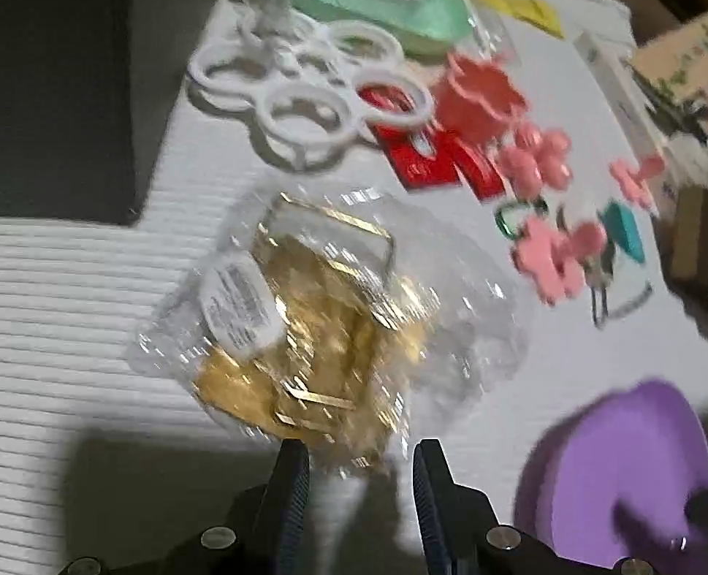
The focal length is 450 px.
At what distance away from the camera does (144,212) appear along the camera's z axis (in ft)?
0.49

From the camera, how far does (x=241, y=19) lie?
0.682 feet

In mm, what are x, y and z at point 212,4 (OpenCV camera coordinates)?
(-74, -153, 196)

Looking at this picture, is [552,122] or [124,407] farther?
[552,122]

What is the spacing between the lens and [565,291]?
0.20 m

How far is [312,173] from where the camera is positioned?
0.594 feet

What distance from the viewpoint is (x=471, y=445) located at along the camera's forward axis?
153 mm

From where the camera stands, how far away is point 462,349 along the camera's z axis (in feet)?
0.55

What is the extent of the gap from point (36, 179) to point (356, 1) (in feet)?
0.67

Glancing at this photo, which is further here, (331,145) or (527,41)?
(527,41)

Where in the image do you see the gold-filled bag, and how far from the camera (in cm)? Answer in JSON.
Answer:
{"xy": [318, 320], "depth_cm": 14.0}

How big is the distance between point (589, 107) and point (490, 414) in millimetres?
287

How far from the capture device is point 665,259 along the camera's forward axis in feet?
0.85

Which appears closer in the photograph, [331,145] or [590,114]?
[331,145]

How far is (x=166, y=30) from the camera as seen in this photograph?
0.371ft

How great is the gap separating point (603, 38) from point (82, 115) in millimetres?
555

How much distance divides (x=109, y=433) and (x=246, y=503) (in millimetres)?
60

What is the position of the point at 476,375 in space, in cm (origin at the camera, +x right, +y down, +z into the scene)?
(4.7, 3.3, 16.5)
